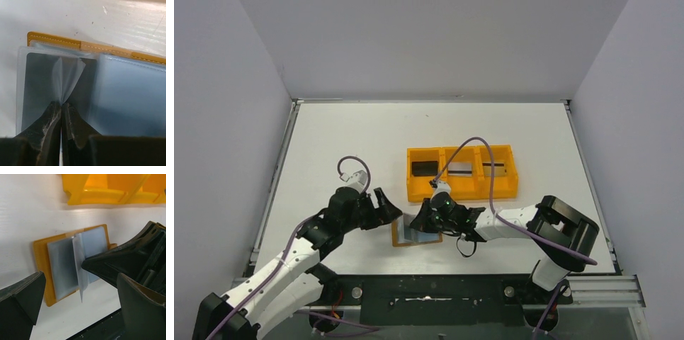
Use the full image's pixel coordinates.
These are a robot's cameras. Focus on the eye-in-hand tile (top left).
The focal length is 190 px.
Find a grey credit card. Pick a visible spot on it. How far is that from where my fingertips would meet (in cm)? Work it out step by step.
Where the fingertips would meet: pixel (61, 106), depth ≈ 14.9 cm
Grey credit card: pixel (40, 86), depth ≈ 14.4 cm
Ahead = object depth - fingertip depth = 14.4 - 14.9 = -0.5 cm
Right of the fingertips ≈ -1.6 cm
Down from the fingertips ≈ -1.6 cm
Distance = √(ahead² + right² + down²) = √((-0.5)² + (-1.6)² + (-1.6)²) = 2.3 cm
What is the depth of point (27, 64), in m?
0.142
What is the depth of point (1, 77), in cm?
25.9
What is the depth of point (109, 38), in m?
0.148
